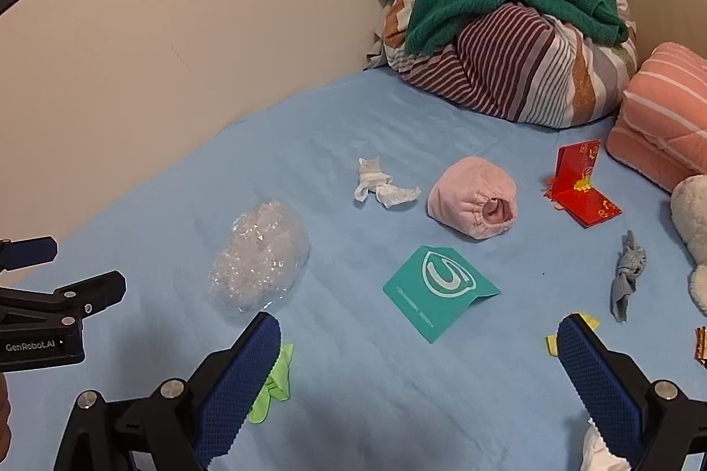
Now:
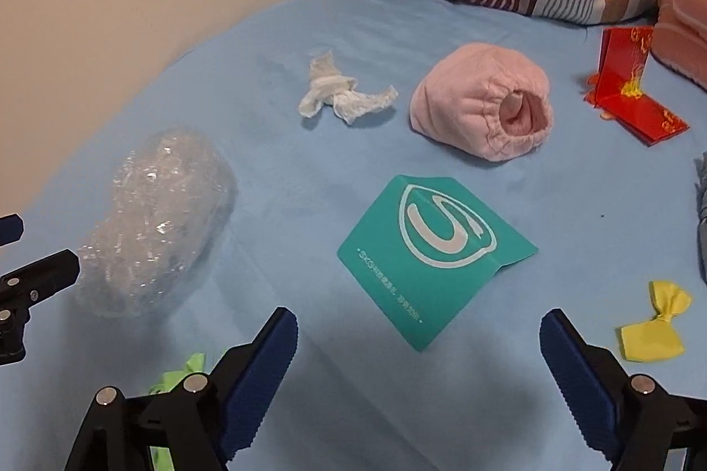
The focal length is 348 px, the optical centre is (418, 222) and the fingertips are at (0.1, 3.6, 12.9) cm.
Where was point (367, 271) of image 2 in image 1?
[401, 298]
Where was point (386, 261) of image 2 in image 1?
[413, 293]
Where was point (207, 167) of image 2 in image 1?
[293, 227]
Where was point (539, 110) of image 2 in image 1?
[508, 208]
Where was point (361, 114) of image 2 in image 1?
[396, 203]
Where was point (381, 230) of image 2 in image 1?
[411, 276]
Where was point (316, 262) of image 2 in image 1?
[369, 293]
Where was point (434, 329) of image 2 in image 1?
[439, 331]
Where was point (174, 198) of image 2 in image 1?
[280, 245]
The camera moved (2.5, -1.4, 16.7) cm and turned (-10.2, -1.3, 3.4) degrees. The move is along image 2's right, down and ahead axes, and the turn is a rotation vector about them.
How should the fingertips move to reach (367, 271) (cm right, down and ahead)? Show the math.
Match in image 1: (401, 298)
Lens distortion: small
Corrected for the turn = (401, 298) rotated by (10.2, 1.3, -3.4) degrees = (412, 235)
Disparity in x = 412 - 367 = 45 px
Pixels from centre = 412 - 418 = -6 px
Depth = (focal length * move right - pixels from centre * move ahead) / disparity = (348 * 2.5 - (-6) * 16.7) / 45 = (870 - (-100.2)) / 45 = 970.2 / 45 = 21.6 cm
Right of the camera = (x - centre x) * depth / focal length = (367 - 418) * 21.6 / 348 = -3.2 cm
Down from the camera = (y - centre y) * depth / focal length = (271 - 222) * 21.6 / 348 = 3.0 cm
From the fingertips = (right, down, depth) - fingertips = (-3.2, 3.0, 21.6) - (0.1, 3.6, 12.9) = (-3.3, -0.6, 8.7) cm
Between the fingers? no
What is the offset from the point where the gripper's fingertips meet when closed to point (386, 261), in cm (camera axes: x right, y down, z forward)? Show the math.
Match in image 1: (413, 293)
Lens distortion: small
Corrected for the turn = (413, 293) rotated by (10.2, 1.3, -3.4) degrees = (423, 230)
Disparity in x = 423 - 386 = 37 px
Pixels from centre = 423 - 418 = 5 px
Depth = (focal length * move right - pixels from centre * move ahead) / disparity = (348 * 2.5 - 5 * 16.7) / 37 = (870 - 83.5) / 37 = 786.5 / 37 = 21.3 cm
Right of the camera = (x - centre x) * depth / focal length = (386 - 418) * 21.3 / 348 = -2.0 cm
Down from the camera = (y - centre y) * depth / focal length = (261 - 222) * 21.3 / 348 = 2.4 cm
From the fingertips = (right, down, depth) - fingertips = (-2.0, 2.4, 21.3) - (0.1, 3.6, 12.9) = (-2.1, -1.2, 8.4) cm
Between the fingers? no
